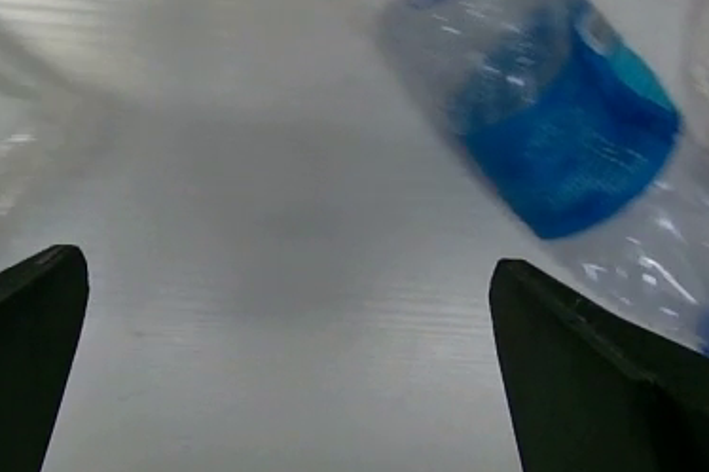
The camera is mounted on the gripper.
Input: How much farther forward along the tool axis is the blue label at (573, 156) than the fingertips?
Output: 9.2 centimetres
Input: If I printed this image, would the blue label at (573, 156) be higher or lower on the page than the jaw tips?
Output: Higher
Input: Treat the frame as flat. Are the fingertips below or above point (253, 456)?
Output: Above
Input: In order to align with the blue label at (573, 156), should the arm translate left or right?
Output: Right
